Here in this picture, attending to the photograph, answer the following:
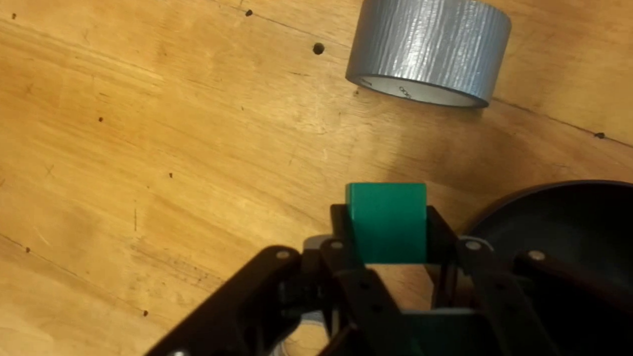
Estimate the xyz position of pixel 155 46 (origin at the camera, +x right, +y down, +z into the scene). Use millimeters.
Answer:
(-149, -121, 341)

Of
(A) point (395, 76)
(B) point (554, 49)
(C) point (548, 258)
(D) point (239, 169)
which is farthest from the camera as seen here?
(D) point (239, 169)

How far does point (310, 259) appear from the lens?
0.126m

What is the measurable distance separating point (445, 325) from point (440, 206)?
21.5 centimetres

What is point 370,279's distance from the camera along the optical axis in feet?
0.326

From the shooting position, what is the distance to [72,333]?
39.1cm

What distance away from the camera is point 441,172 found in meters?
0.292

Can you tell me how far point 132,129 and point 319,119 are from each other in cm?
18.4

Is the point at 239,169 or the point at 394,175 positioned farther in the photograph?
the point at 239,169

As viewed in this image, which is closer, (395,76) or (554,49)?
(395,76)

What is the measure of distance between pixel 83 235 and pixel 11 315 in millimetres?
141

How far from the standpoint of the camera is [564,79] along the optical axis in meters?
0.268

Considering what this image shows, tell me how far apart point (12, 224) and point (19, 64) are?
0.169 metres

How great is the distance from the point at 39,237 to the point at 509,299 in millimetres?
455

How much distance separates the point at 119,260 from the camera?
0.370 m

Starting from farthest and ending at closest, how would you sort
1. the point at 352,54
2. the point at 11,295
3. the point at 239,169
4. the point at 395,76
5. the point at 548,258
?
the point at 11,295
the point at 239,169
the point at 352,54
the point at 395,76
the point at 548,258

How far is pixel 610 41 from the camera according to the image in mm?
259

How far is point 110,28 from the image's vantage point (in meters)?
0.350

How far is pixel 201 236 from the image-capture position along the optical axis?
34.6cm

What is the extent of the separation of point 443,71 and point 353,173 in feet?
0.399

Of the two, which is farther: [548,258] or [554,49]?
[554,49]

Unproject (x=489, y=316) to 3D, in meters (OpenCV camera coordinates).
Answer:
(0.040, 0.032, 0.085)

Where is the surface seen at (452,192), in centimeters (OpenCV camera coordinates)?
(10.8, 1.1, 29.2)
